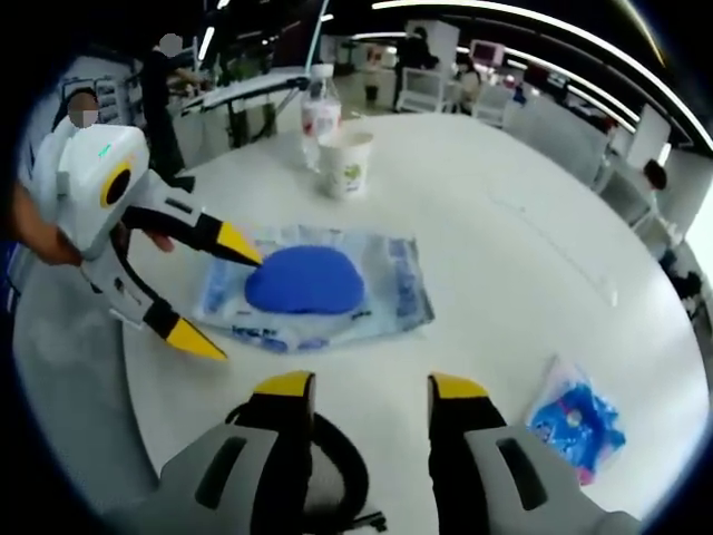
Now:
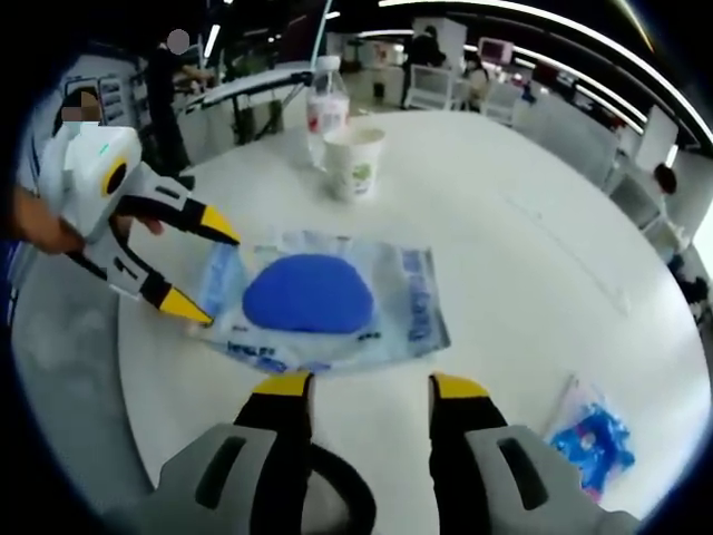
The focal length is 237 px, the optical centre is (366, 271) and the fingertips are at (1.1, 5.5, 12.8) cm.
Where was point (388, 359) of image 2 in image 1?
[379, 333]
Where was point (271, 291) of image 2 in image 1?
[271, 280]
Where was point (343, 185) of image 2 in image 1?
[335, 184]
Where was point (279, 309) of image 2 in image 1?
[278, 295]
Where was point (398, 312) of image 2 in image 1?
[386, 293]
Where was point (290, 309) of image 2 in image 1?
[288, 294]
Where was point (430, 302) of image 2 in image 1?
[415, 283]
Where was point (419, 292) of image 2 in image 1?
[405, 275]
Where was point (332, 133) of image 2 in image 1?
[325, 136]
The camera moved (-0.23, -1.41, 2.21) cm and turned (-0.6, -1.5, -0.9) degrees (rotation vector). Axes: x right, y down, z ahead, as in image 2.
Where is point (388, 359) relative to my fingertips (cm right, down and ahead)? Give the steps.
Match in image 1: (379, 333)
Lens distortion: too large to triangulate
Estimated depth ≈ 16.4 cm
Right of the camera ≈ 1.6 cm
Down from the camera ≈ 6.4 cm
From the fingertips = (right, down, depth) - fingertips = (1.6, 6.4, 16.4) - (1.1, 5.5, 12.8) = (0.5, 0.9, 3.6) cm
Is that point where the fingertips would close? no
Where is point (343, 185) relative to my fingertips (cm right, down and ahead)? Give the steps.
Match in image 1: (335, 184)
Lens distortion: small
With the camera's turn undone = (335, 184) rotated by (0.6, 1.5, 0.9) degrees = (343, 181)
Disparity in y = 181 - 185 = -4 px, too small to triangulate
Estimated depth ≈ 26.2 cm
Right of the camera ≈ -2.7 cm
Down from the camera ≈ -10.0 cm
From the fingertips = (right, down, depth) - fingertips = (-2.7, -10.0, 26.2) - (1.1, 5.5, 12.8) = (-3.8, -15.5, 13.4) cm
Is that point where the fingertips would close? no
